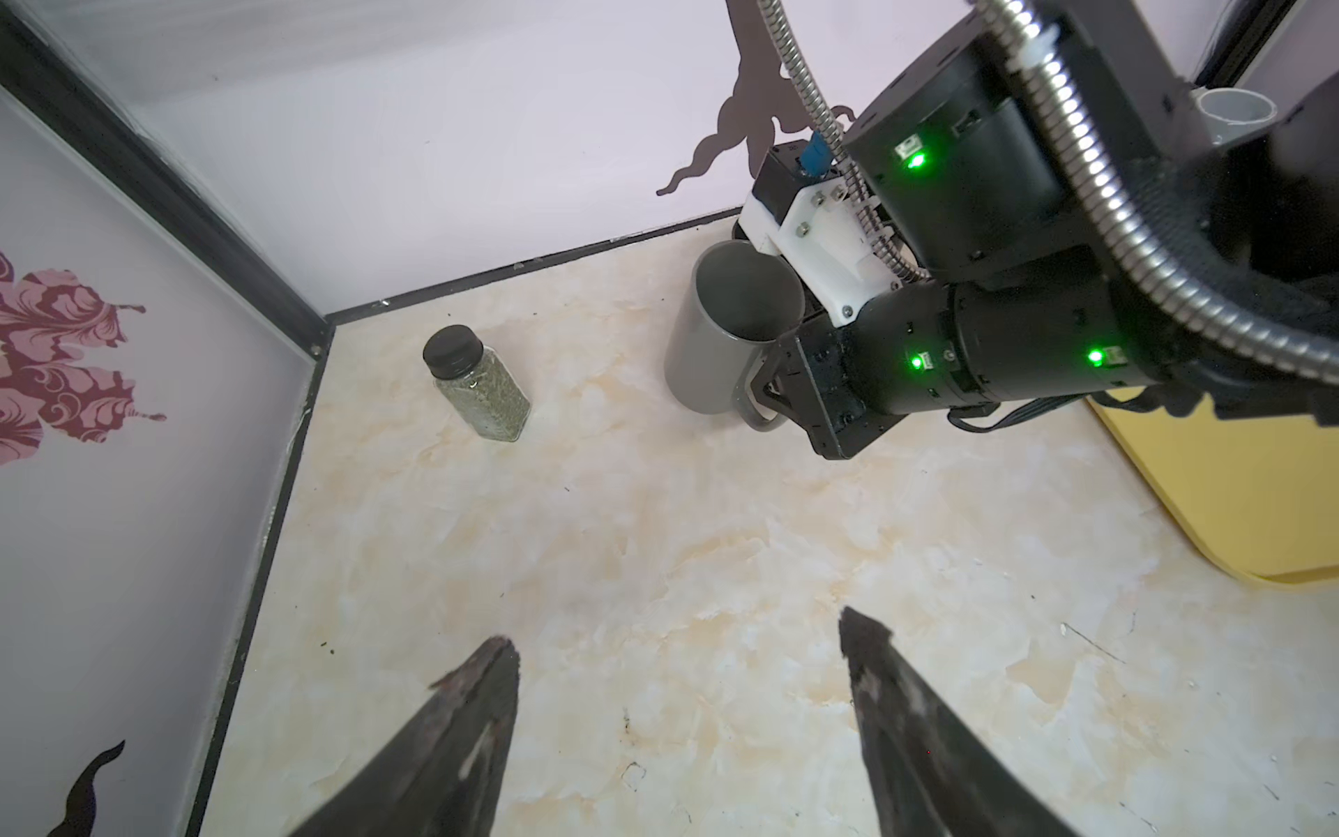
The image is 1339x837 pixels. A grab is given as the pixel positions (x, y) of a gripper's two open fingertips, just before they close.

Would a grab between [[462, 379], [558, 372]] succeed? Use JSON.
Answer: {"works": false, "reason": "finger_hits_object"}

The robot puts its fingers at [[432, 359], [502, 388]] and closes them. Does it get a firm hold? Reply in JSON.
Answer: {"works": true}

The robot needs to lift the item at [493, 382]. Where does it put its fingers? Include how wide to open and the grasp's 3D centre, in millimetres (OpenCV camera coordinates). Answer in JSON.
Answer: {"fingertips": [[423, 372], [515, 367]], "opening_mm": 82, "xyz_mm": [-172, -22, 387]}

